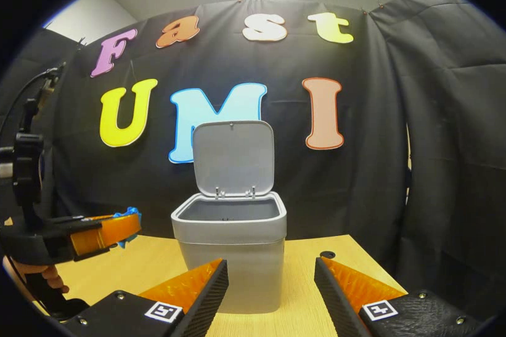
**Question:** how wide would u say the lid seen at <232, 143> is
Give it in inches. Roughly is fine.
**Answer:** approx. 7 in

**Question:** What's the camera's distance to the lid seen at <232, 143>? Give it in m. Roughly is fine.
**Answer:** approx. 0.43 m

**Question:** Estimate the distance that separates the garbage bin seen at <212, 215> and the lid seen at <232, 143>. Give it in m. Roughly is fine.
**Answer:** approx. 0.21 m

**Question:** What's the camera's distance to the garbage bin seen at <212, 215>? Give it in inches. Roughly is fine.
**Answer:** approx. 18 in

